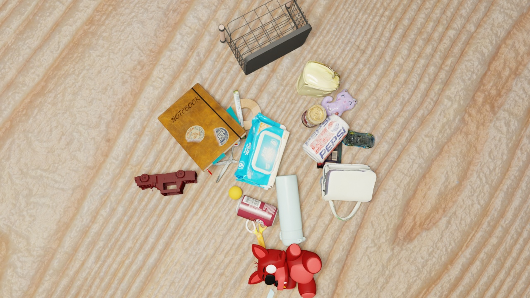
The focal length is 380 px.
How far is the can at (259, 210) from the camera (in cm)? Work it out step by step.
Edges: (238, 203), (275, 217)
Actual span across the line of sight ≈ 11.5 cm
Apparent span = √((275 - 238)² + (217 - 203)²) = 40 px
Depth = focal length × actual span / apparent span = 380 × 11.5 / 40 = 109.2 cm
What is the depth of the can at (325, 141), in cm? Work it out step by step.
Edges: (343, 119), (309, 156)
Actual span across the line of sight ≈ 14.6 cm
Apparent span = √((343 - 309)² + (156 - 119)²) = 50 px
Depth = focal length × actual span / apparent span = 380 × 14.6 / 50 = 111.0 cm
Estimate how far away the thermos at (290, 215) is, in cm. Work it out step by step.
Edges: (284, 175), (293, 243)
Actual span across the line of sight ≈ 20.3 cm
Apparent span = √((293 - 284)² + (243 - 175)²) = 69 px
Depth = focal length × actual span / apparent span = 380 × 20.3 / 69 = 111.8 cm
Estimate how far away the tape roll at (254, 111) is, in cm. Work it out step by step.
Edges: (234, 104), (249, 129)
Actual span across the line of sight ≈ 8.9 cm
Apparent span = √((249 - 234)² + (129 - 104)²) = 29 px
Depth = focal length × actual span / apparent span = 380 × 8.9 / 29 = 116.6 cm
